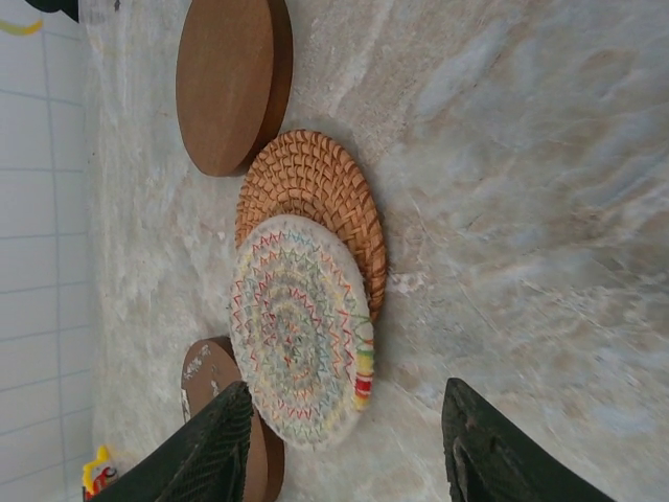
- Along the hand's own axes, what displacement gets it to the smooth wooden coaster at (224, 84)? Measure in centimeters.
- Go 6.5cm left, 5.8cm up and 16.4cm forward.
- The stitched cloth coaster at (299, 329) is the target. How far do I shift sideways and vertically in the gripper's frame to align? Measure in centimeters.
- Go 2.1cm left and 3.9cm down.
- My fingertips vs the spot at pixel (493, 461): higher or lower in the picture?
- In the picture, the fingertips appear higher than the spot at pixel (493, 461).
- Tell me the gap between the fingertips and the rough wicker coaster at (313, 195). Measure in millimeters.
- It's 104mm.
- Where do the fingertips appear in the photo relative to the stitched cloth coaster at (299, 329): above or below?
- The fingertips appear below the stitched cloth coaster at (299, 329) in the photo.
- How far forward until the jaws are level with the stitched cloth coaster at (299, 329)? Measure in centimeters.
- About 7.9cm along the axis.
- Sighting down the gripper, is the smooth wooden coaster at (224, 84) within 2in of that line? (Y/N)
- N.
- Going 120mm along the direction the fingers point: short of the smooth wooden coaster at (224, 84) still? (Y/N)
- Y.
